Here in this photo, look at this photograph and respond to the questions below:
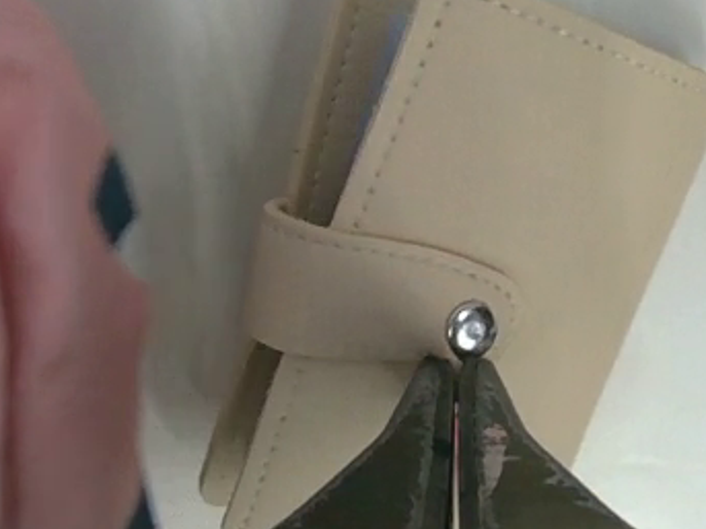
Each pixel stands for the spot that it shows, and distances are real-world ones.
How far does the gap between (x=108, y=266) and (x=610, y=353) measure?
88 mm

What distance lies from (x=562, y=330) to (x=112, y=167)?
78 millimetres

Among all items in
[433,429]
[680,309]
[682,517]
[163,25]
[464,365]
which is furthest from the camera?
[682,517]

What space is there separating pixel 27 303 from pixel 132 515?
4.0cm

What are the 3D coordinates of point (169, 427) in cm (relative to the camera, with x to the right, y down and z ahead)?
(-3.6, 3.2, 18.3)

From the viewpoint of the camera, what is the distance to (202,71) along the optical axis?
15.9 cm

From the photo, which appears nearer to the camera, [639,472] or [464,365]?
[464,365]

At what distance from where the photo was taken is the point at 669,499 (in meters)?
0.210

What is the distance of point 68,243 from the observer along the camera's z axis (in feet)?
0.380

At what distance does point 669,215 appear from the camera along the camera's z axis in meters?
0.152

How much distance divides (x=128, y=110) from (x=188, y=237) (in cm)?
2.5

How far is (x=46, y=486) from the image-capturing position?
0.119 meters

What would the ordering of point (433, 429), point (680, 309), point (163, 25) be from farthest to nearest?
point (680, 309)
point (163, 25)
point (433, 429)

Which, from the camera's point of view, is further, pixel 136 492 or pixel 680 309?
pixel 680 309

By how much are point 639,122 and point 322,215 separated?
5.5cm

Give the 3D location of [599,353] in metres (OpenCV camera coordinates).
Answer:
(0.045, 0.016, 0.157)

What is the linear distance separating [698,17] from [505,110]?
0.058 meters

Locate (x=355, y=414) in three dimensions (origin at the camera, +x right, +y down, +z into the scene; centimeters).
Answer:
(0.1, 2.5, 14.8)

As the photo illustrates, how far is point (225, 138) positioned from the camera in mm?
164

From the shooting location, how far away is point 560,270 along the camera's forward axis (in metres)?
0.149

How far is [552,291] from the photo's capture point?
5.89 inches

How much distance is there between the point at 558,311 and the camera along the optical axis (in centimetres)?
15.1

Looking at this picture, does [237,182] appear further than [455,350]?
Yes
